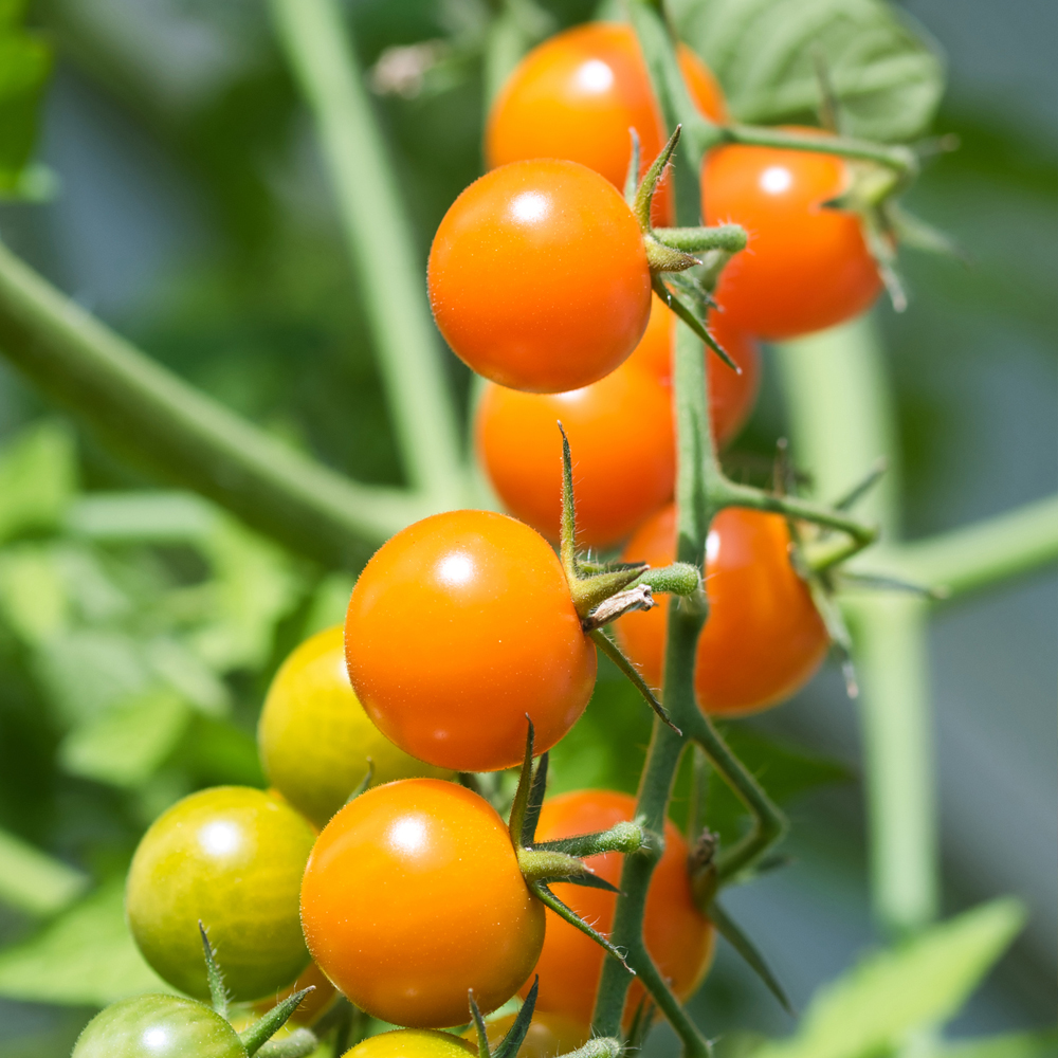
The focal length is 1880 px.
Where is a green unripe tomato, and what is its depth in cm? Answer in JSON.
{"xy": [222, 892], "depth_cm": 21.1}
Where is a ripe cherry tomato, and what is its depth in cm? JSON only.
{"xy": [468, 642], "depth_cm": 19.2}
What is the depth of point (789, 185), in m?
0.25
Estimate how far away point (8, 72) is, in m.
0.29
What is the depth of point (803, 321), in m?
0.26
